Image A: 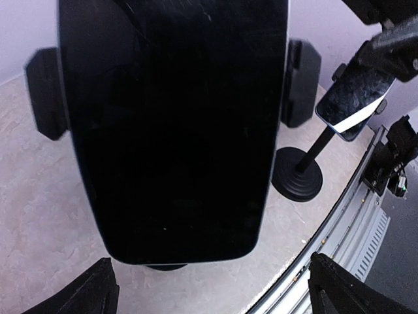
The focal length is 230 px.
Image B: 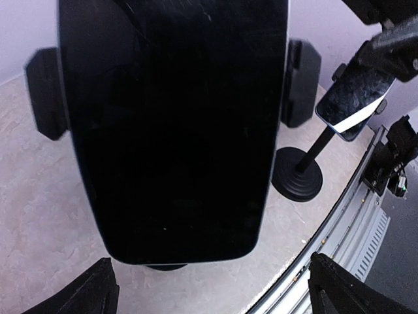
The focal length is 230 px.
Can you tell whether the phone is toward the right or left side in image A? Right
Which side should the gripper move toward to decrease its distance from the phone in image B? Right
